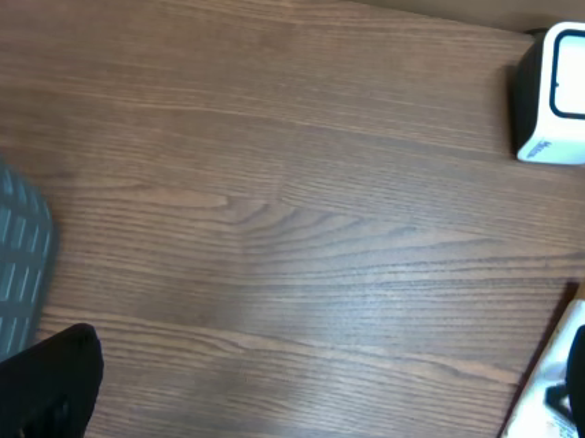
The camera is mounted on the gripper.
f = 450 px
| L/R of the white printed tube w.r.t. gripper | right |
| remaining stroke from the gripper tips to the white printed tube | 0.197 m |
